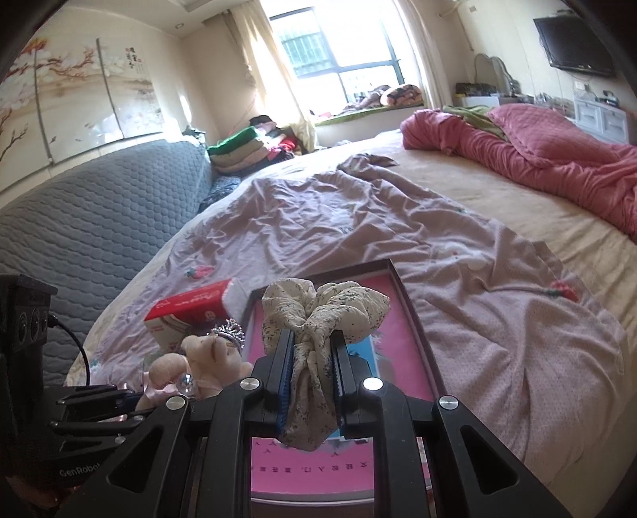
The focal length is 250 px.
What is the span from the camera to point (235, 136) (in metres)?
1.715

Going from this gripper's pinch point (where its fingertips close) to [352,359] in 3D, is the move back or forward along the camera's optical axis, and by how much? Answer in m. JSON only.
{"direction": "back", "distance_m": 0.034}

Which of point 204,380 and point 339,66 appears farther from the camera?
point 339,66

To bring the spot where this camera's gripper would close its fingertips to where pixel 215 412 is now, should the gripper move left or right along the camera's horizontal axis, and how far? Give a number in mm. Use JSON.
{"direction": "left", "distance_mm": 31}

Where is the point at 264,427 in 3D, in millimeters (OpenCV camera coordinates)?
(-15, 47, 64)

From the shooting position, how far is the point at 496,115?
689mm

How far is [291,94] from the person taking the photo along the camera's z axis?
2110 mm

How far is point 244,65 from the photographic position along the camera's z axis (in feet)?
6.673

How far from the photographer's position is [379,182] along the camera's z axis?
25.62 inches

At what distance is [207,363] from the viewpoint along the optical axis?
0.165m

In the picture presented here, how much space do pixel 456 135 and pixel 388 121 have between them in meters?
2.227

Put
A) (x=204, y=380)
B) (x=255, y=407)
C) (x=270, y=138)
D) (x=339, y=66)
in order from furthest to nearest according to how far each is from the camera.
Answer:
(x=339, y=66) → (x=270, y=138) → (x=204, y=380) → (x=255, y=407)

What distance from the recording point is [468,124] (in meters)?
0.706

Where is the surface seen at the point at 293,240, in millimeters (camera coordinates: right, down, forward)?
(-51, -77, 592)

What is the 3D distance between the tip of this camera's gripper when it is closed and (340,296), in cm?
2.8

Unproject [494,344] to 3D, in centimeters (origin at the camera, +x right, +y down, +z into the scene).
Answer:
(19.8, 7.8, 20.8)

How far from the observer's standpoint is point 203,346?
0.167 meters

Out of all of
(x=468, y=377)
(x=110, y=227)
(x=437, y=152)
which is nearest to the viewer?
(x=468, y=377)

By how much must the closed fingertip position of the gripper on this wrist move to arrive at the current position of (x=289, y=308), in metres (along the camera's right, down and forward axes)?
(-0.015, -0.017, 0.007)

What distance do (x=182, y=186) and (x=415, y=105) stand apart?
277.0 cm

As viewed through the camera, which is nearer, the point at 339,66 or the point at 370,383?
the point at 370,383

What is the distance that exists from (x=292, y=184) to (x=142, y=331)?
71.8 centimetres

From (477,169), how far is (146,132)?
2002 mm

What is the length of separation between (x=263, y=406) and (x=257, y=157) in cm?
202.5

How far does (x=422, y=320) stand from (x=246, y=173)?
1.896m

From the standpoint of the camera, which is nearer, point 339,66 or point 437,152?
point 437,152

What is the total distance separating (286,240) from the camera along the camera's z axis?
1.963 feet
